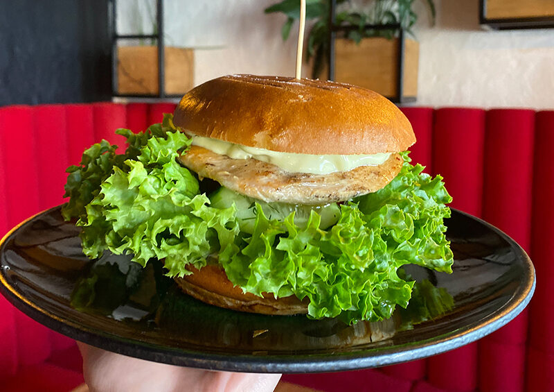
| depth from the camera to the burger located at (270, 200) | 14.1 inches |
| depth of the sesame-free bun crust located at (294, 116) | 14.2 inches |
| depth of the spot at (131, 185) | 13.8 inches |
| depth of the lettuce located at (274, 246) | 13.8 inches |
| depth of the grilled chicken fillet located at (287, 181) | 14.3 inches |
